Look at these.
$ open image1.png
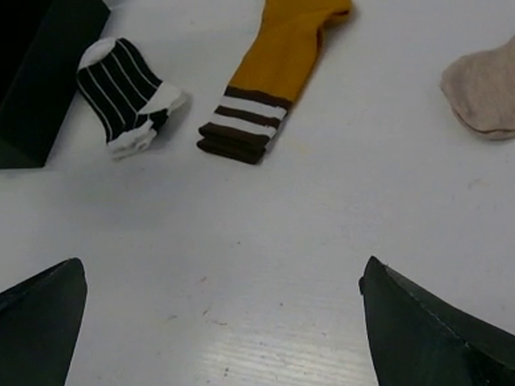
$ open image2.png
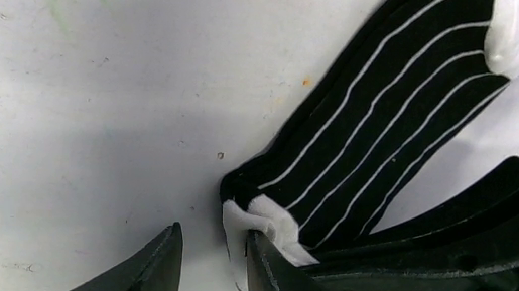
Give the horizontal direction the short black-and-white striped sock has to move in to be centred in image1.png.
right

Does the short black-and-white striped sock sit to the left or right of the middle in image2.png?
right

